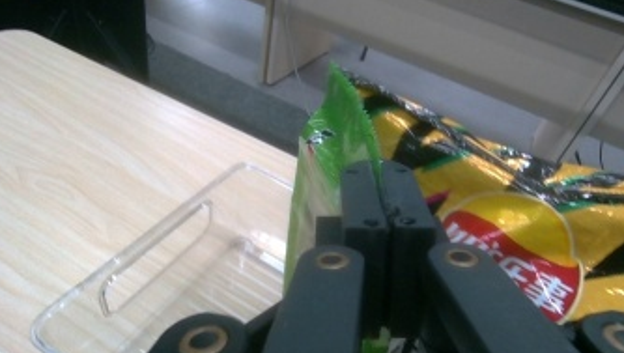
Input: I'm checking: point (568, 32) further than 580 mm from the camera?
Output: Yes
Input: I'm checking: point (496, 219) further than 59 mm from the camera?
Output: Yes
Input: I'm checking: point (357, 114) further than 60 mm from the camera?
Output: Yes
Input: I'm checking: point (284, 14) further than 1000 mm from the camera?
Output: Yes
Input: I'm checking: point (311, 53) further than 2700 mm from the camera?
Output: No
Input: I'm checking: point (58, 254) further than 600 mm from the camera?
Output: No
